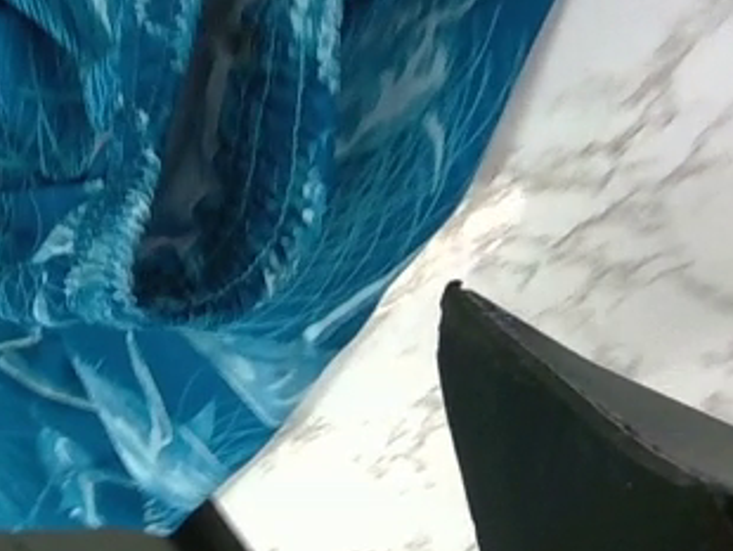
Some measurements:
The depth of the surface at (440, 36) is 25 cm.
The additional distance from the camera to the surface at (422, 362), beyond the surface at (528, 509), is 19 cm.
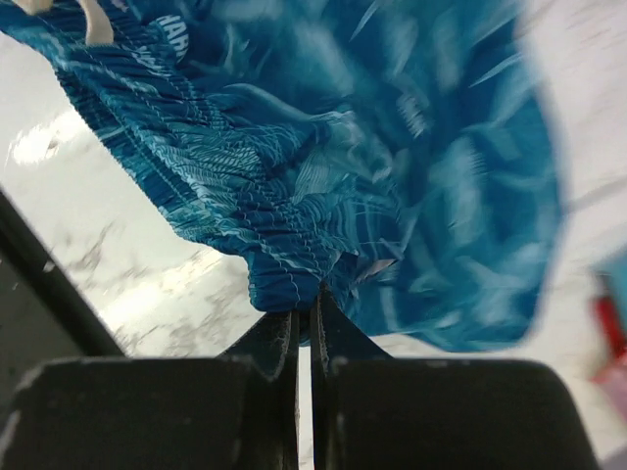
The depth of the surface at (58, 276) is 30 cm.
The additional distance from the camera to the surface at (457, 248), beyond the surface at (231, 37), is 5 cm.
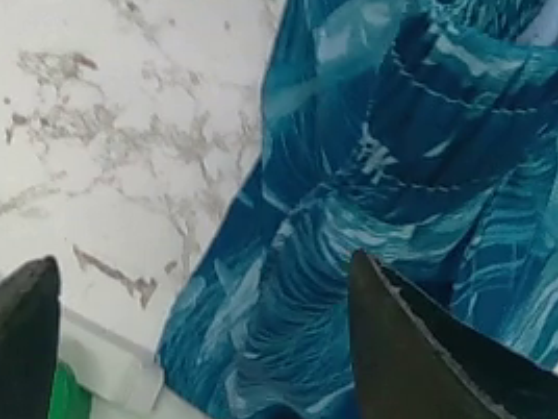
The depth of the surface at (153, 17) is 53 cm.
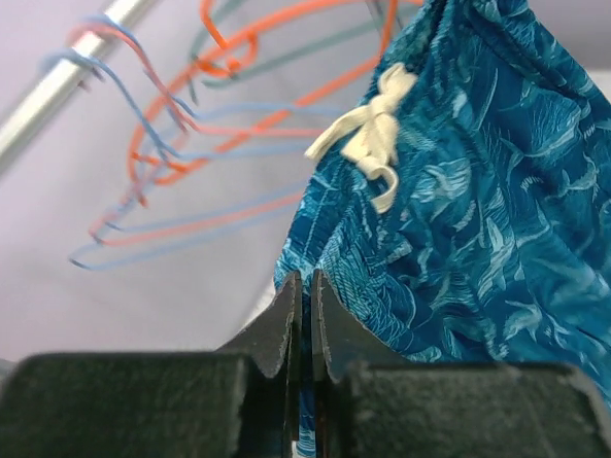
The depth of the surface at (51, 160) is 50 cm.
